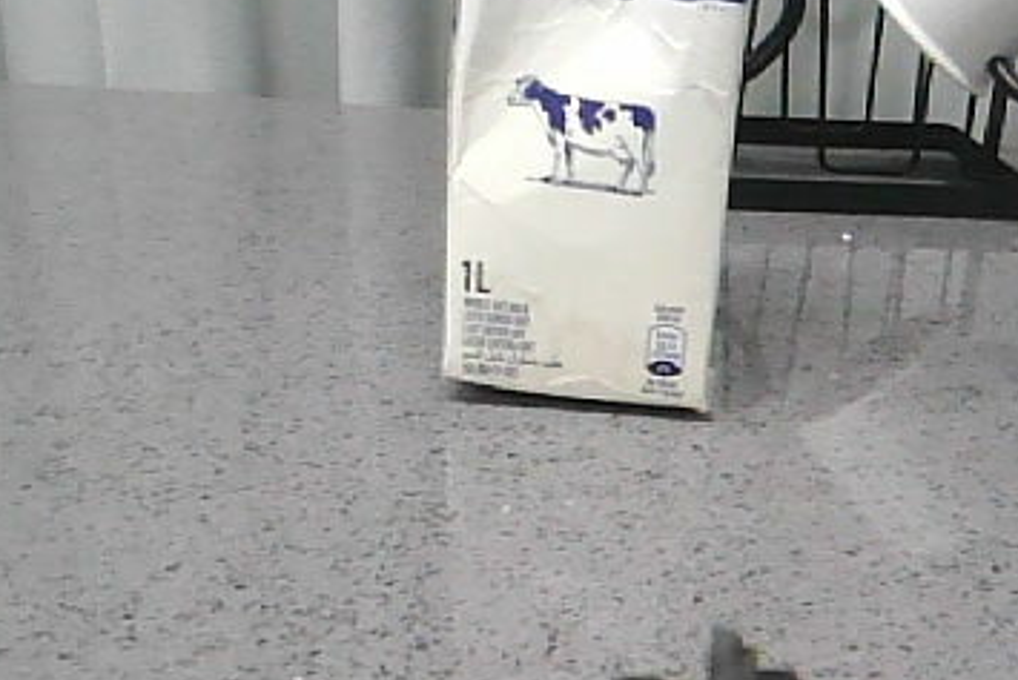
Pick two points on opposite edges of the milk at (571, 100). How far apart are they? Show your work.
Physical size: about 7.2 cm
Opposite edges: (450, 91), (736, 114)
Size in the image = sqrt((736 - 450)^2 + (114 - 91)^2) = 287 px
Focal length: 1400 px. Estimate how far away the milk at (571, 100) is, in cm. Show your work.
Depth = focal length * physical size / size in the image = 1400 * 7.2 / 287 = 35.1 cm
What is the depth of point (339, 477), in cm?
34.2
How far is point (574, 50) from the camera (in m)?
0.350
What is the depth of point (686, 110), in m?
0.351
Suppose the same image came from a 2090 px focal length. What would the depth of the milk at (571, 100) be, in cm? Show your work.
Depth = focal length * physical size / size in the image = 2090 * 7.2 / 287 = 52.4 cm
